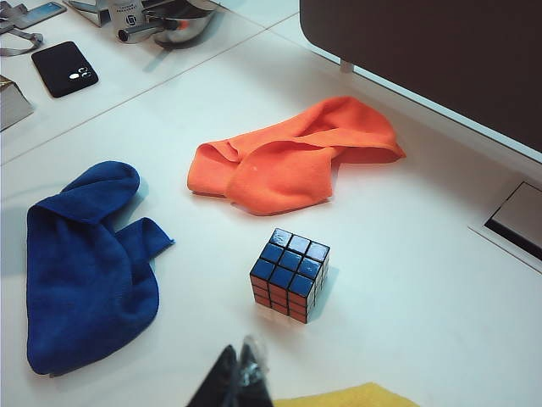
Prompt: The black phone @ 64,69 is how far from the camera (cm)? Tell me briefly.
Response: Along the camera's viewing axis, the black phone @ 64,69 is 67.2 cm out.

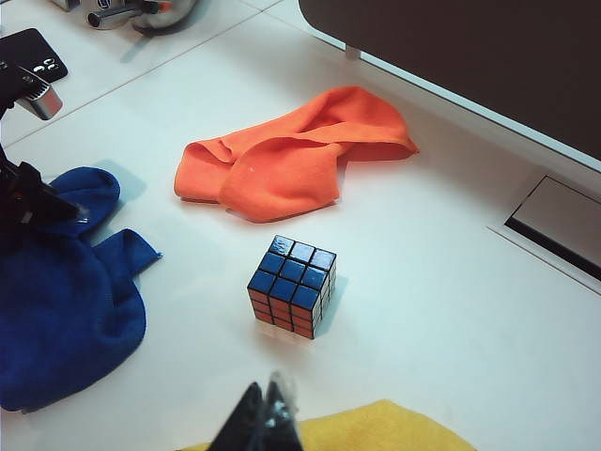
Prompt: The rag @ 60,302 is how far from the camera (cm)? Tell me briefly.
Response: Along the camera's viewing axis, the rag @ 60,302 is 38.5 cm out.

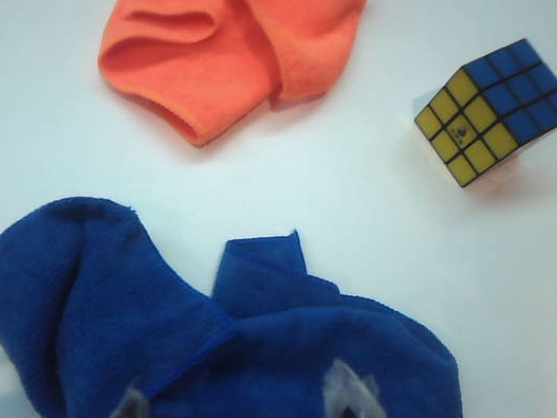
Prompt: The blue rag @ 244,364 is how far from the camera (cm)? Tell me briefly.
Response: Along the camera's viewing axis, the blue rag @ 244,364 is 22.1 cm out.

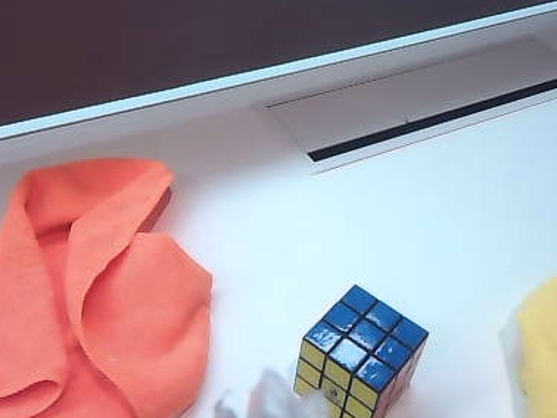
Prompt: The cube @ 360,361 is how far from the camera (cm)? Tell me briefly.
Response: Along the camera's viewing axis, the cube @ 360,361 is 39.5 cm out.

